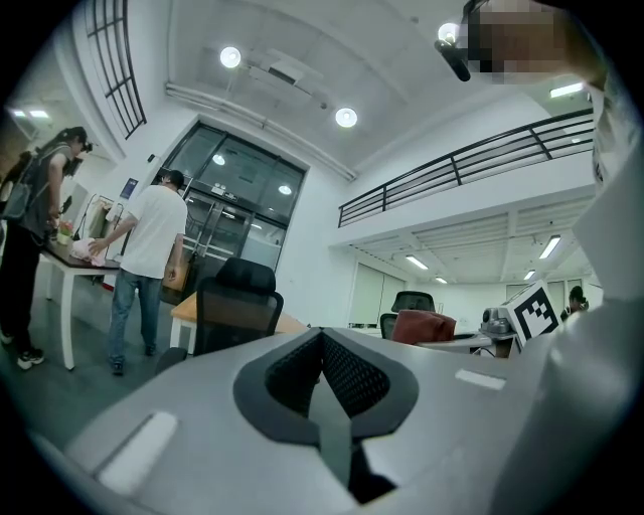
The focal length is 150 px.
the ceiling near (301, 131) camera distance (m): 3.57
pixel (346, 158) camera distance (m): 4.25
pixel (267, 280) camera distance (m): 0.90
